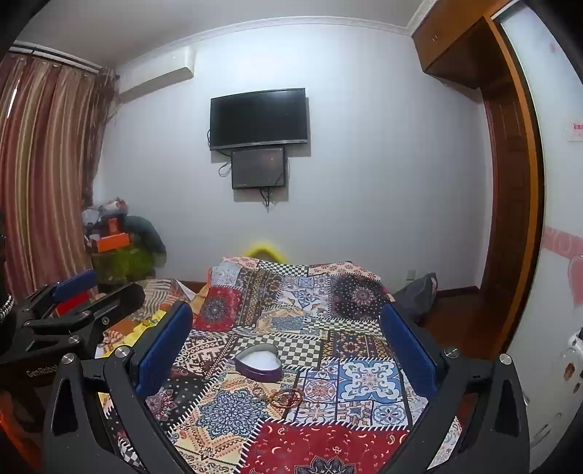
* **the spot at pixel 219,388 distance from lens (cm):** 37
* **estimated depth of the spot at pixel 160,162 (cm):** 165
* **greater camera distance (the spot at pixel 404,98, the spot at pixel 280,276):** spot at pixel 404,98
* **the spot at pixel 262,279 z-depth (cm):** 95
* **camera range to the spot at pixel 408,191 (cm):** 153
